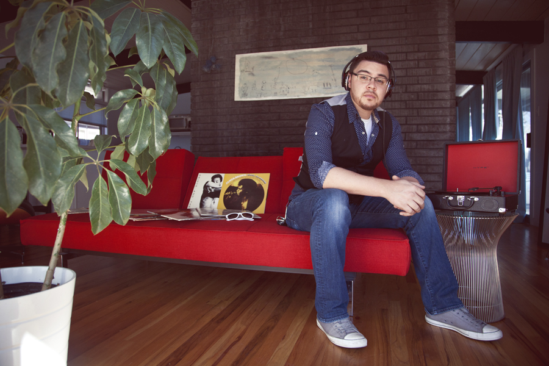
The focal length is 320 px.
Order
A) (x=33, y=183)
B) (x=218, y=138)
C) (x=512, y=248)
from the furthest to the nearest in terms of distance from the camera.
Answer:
(x=218, y=138), (x=512, y=248), (x=33, y=183)

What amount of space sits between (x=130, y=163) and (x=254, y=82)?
9.02 ft

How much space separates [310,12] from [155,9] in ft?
9.70

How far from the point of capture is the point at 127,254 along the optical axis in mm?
1723

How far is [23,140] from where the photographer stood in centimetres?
491

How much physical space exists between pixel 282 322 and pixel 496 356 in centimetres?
82

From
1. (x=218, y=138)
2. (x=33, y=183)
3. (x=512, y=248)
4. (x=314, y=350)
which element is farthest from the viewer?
(x=218, y=138)

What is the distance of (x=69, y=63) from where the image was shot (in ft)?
2.20

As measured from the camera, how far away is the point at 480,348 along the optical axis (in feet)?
3.94

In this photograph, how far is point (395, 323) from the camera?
142 cm

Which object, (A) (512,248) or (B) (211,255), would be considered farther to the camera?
(A) (512,248)

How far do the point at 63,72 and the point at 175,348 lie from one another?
1.01m

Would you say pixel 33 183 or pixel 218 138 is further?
pixel 218 138

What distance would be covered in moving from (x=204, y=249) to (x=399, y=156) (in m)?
1.12

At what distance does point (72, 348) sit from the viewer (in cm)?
121

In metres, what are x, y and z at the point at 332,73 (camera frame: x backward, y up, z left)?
(-3.33, 1.15, -0.60)

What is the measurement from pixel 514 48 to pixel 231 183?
522 centimetres

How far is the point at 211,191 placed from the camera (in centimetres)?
236

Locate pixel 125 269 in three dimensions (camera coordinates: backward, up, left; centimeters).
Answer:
(-228, -62, 107)

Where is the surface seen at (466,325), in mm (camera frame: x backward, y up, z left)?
(-1274, -570, -768)

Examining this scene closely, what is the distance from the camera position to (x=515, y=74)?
484 cm

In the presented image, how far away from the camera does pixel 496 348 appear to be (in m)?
1.20

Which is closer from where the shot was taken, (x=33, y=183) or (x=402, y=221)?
(x=33, y=183)
